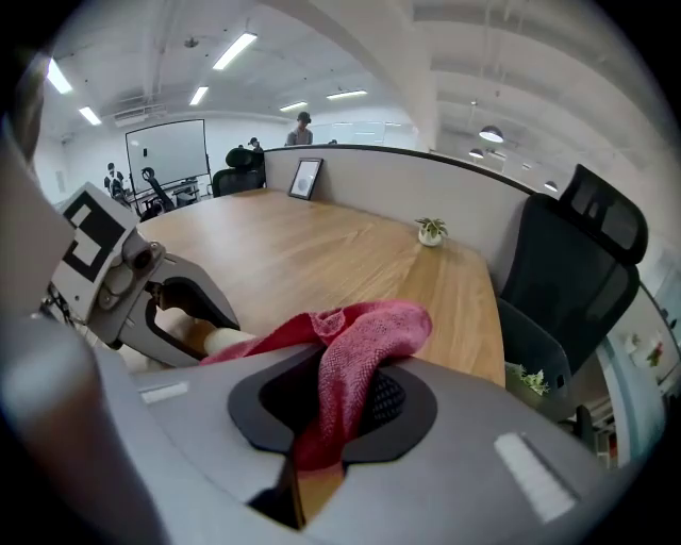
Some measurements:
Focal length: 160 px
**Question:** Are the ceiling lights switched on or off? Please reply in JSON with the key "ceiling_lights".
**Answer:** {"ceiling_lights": "on"}

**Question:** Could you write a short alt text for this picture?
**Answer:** A fisheye view from a robot's gripper of a pink-red cloth beside a desk in a bright office.

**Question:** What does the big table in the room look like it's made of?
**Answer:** The tabletop looks like it's made of light-coloured wood.

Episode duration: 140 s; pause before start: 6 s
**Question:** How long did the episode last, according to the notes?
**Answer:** The episode lasted 140 s.

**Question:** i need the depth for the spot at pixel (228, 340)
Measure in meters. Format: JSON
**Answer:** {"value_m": 0.140}

